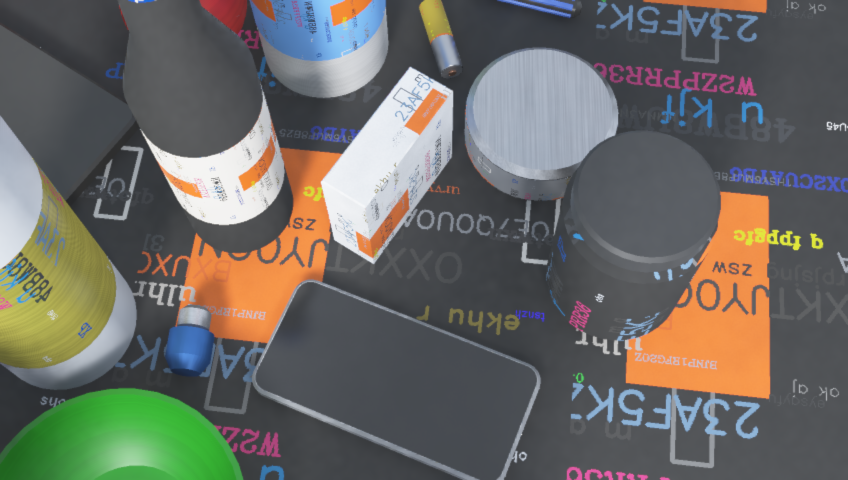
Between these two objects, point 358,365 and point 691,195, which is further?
point 358,365

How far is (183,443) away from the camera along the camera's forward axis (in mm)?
536

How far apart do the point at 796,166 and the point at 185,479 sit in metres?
0.381

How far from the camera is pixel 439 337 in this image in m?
0.567

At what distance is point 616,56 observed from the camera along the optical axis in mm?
644

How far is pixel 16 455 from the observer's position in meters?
0.517

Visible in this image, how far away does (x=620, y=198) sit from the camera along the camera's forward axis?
484 millimetres

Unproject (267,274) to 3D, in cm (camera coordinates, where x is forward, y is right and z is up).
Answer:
(59.1, -8.7, -1.9)

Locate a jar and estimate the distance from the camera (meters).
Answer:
[632, 234], 0.477 meters

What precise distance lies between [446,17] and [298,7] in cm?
12.2

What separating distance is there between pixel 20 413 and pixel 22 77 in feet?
0.660

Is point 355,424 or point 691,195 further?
point 355,424

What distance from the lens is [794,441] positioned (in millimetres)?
550

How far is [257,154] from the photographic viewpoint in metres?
0.516

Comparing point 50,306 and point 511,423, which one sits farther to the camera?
point 511,423

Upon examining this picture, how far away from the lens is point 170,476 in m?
0.543

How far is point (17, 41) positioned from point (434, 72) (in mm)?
251

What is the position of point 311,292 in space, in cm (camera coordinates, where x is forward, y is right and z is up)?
(57.8, -6.1, -2.9)

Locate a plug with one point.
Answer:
[190, 342]
